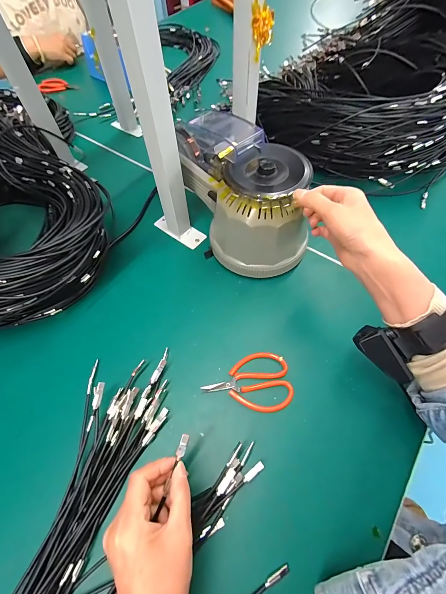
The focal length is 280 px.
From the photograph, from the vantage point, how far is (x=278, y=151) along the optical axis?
1.271ft

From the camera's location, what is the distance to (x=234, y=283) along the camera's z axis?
1.470 ft

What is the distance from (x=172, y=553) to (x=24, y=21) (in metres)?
1.282

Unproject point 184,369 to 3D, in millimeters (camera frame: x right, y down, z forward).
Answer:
(-54, 101, 383)

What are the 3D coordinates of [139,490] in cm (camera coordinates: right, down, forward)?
(-7.1, 16.5, 23.5)

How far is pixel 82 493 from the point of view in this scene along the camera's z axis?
30.1 cm

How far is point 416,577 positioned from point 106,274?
1.575ft

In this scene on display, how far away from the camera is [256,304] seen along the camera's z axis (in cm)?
43.4

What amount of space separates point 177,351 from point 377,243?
285 mm

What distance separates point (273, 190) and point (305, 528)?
392 mm

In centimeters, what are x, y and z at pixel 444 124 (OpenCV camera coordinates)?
(37.1, -28.8, 46.3)

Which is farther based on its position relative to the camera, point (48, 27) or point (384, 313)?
point (48, 27)

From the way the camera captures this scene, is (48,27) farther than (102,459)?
Yes

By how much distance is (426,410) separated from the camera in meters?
0.295

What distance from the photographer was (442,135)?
1.639 ft

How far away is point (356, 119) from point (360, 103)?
0.100 feet

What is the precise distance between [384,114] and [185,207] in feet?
1.189

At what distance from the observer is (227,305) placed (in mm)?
431

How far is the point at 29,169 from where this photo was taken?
17.25 inches

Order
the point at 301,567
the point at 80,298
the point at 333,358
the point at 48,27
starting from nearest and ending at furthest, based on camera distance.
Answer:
1. the point at 301,567
2. the point at 333,358
3. the point at 80,298
4. the point at 48,27

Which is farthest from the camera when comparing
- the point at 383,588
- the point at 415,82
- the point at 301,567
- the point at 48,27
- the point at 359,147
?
the point at 48,27

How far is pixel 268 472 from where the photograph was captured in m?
0.324

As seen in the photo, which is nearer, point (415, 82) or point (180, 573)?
point (180, 573)
